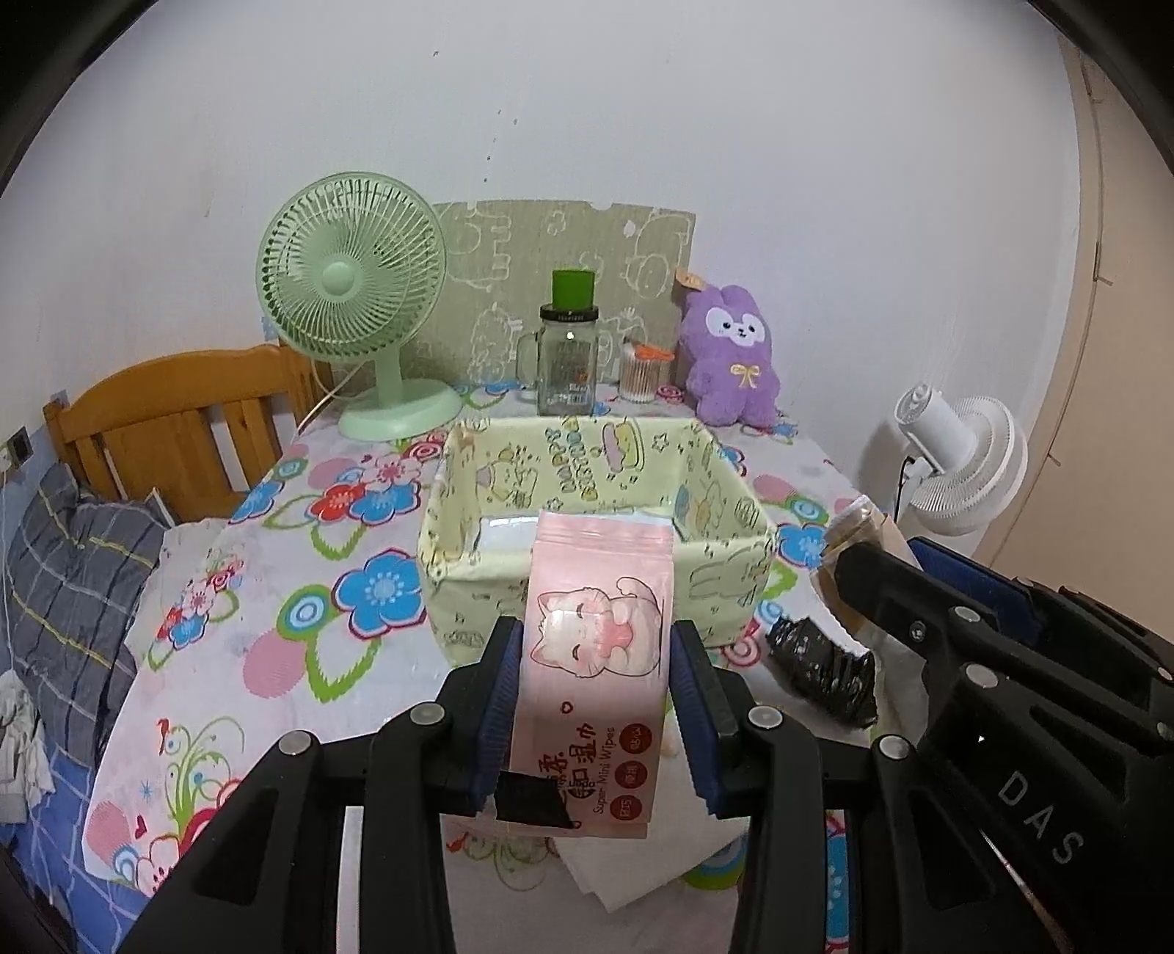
Query: Leave the leftmost of the two items and take the other. Which one gets taken, the black plastic-bag roll or the cartoon cat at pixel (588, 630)?
Result: the black plastic-bag roll
Query: Measured horizontally, which is nearer the left border of the photo: the black plastic-bag roll or the cartoon cat?
Result: the cartoon cat
Query: Would the black plastic-bag roll lead if the cartoon cat and the black plastic-bag roll got reeled in toward the camera together?
Result: no
Query: Looking at this photo directly, which side of the picture is the floral plastic-looking cloth at pixel (303, 624) on, right or left?
Result: left
